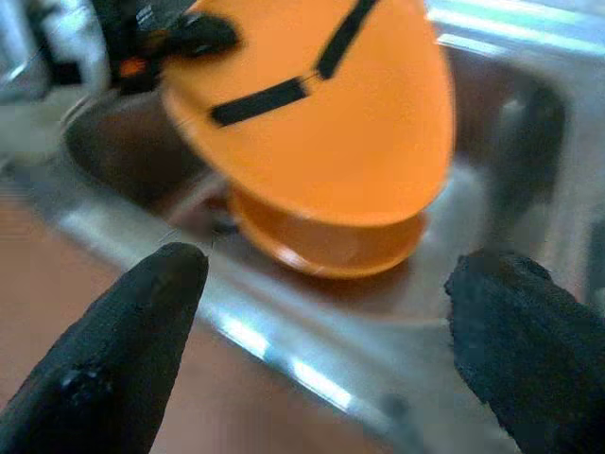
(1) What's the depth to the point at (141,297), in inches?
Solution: 2.8 inches
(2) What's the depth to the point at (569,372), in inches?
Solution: 2.5 inches
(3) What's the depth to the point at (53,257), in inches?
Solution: 7.1 inches
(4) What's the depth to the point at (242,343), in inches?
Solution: 5.9 inches
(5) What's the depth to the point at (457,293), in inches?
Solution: 3.6 inches
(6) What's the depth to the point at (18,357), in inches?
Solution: 5.7 inches
